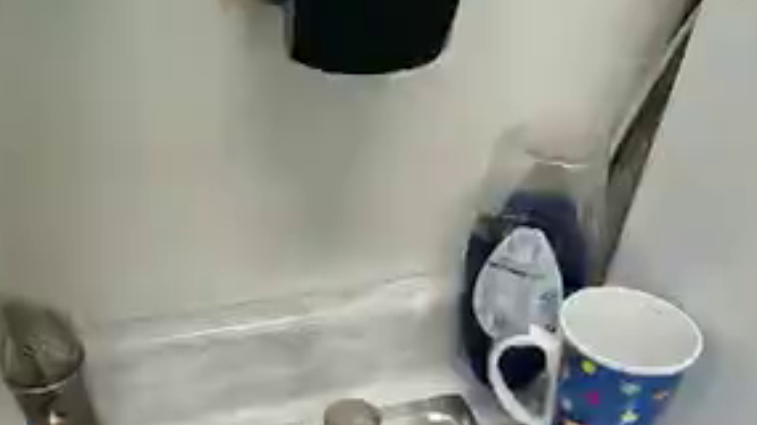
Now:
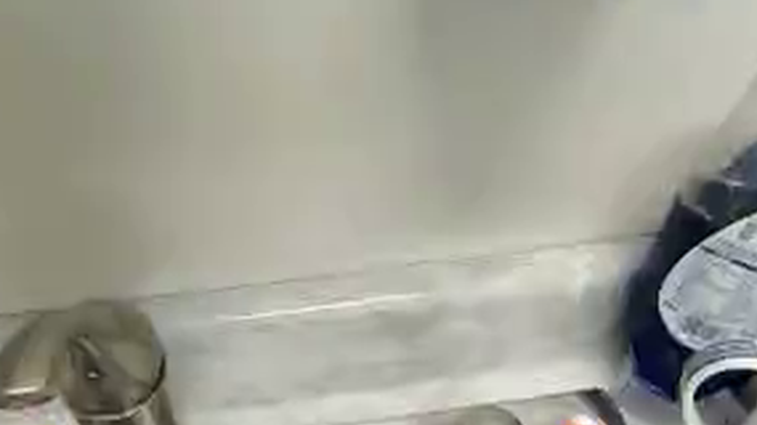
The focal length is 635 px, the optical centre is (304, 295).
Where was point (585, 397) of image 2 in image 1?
[449, 400]
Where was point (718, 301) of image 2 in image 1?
[508, 302]
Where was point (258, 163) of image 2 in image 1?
[156, 216]
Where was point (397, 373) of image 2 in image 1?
[286, 387]
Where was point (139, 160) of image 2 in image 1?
[65, 216]
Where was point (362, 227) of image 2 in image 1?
[243, 265]
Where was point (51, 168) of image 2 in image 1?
out of view
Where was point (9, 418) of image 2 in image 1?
out of view
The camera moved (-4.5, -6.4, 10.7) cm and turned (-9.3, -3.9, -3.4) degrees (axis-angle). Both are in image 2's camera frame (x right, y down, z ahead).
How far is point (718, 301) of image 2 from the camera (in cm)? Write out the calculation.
In image 1: (508, 302)
Lens distortion: small
Corrected for the turn = (508, 302) rotated by (9.3, 3.9, 3.4) degrees = (562, 211)
Disparity in x = 562 − 718 = -156 px
Pixels from centre = 562 − 304 = 258 px
Depth = (focal length × move right − pixels from centre × move ahead) ÷ disparity = (635 × (-4.5) − 258 × 10.7) ÷ (-156) = (-2857.5 − 2760.6) ÷ (-156) = -5618.1 ÷ (-156) = 36.0 cm
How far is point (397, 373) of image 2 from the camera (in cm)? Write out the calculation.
In image 1: (286, 387)
Lens distortion: small
Corrected for the turn = (286, 387) rotated by (9.3, 3.9, 3.4) degrees = (327, 283)
Disparity in y = 283 − 373 = -90 px
Pixels from centre = 283 − 295 = -12 px
Depth = (focal length × move down − pixels from centre × move ahead) ÷ disparity = (635 × (-6.4) − (-12) × 10.7) ÷ (-90) = (-4064 − (-128.4)) ÷ (-90) = -3935.6 ÷ (-90) = 43.7 cm
